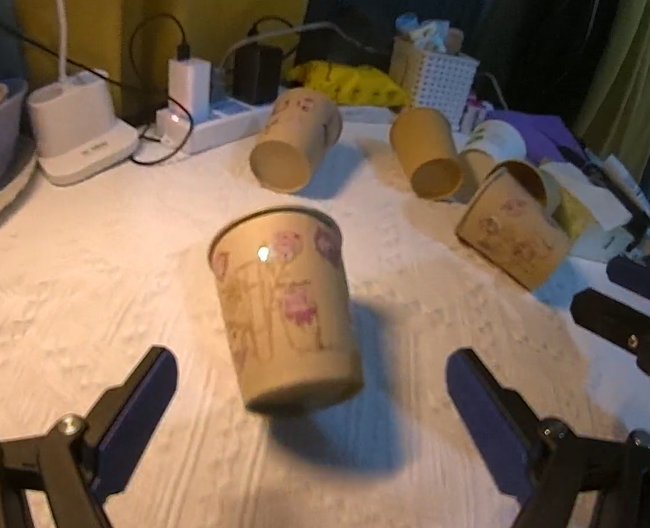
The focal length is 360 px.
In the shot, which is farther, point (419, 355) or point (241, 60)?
point (241, 60)

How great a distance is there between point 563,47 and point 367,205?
0.94m

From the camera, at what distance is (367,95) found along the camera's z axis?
0.41m

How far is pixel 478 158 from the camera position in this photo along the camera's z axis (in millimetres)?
330

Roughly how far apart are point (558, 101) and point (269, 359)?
3.670ft

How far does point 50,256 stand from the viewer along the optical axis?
194 mm

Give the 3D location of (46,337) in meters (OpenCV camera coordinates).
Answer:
(-0.156, 0.043, 0.154)

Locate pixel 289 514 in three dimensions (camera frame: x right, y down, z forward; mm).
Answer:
(-14, 109, 127)

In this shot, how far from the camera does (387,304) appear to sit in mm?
227

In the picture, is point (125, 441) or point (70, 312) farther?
point (70, 312)

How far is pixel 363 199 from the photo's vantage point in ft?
1.02

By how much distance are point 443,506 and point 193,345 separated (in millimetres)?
154

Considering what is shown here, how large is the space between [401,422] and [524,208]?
176 millimetres

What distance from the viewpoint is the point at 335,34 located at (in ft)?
1.42

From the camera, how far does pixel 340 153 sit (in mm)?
370

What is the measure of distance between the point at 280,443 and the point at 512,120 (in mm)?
551

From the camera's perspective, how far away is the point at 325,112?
0.30 metres

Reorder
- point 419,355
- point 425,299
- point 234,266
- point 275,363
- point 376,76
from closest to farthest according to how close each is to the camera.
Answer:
1. point 275,363
2. point 234,266
3. point 419,355
4. point 425,299
5. point 376,76

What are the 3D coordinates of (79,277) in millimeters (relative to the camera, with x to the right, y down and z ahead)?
(-156, 9, 190)

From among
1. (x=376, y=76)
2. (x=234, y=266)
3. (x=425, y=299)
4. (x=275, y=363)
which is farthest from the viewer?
(x=376, y=76)

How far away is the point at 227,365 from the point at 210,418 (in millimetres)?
31

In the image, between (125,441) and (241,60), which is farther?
(241,60)

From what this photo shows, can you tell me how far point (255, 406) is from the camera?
13.9cm
